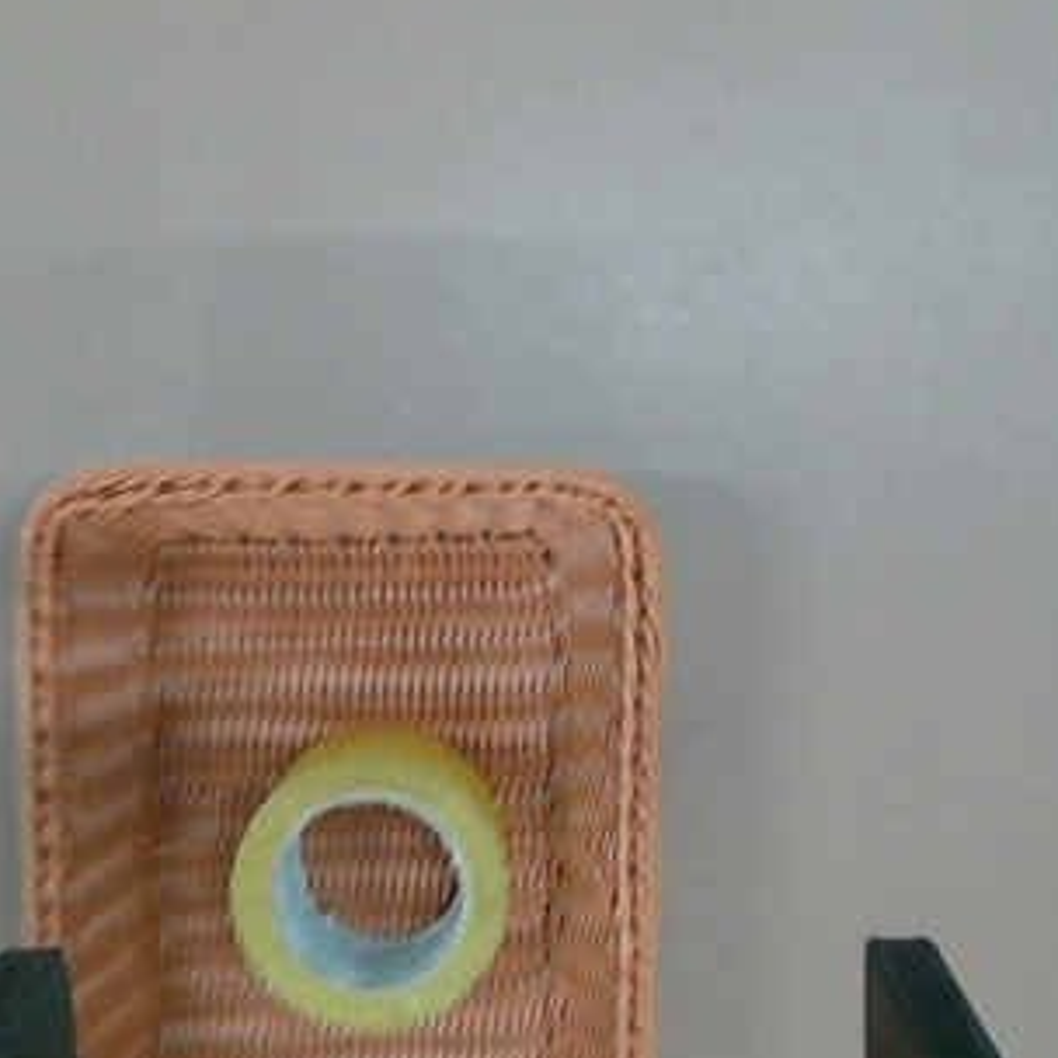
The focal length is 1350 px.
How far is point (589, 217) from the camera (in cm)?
56.7
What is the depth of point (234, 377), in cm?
56.6
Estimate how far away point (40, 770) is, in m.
0.517
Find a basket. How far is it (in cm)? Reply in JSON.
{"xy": [220, 610], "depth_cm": 56.9}
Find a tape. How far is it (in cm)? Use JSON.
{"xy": [367, 983], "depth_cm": 54.7}
